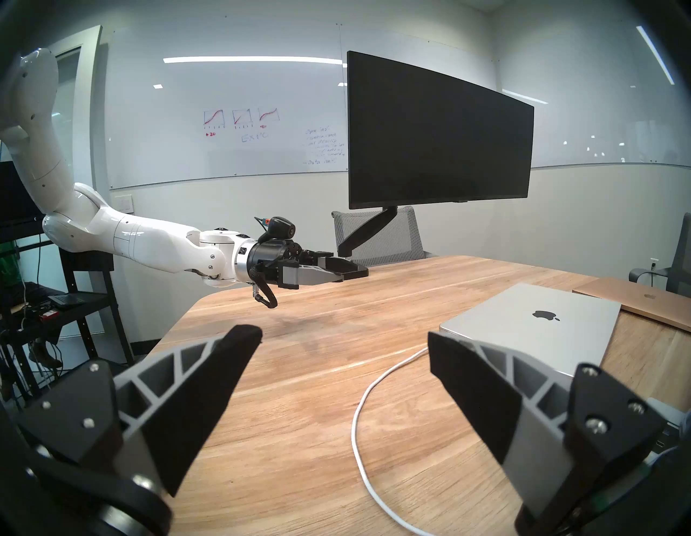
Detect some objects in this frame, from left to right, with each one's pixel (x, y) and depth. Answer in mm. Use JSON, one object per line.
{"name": "whiteboard", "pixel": [163, 122], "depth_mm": 1599}
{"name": "gray mesh office chair", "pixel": [400, 241], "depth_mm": 1347}
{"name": "black monitor", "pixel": [416, 135], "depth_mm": 662}
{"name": "silver laptop", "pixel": [563, 330], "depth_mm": 347}

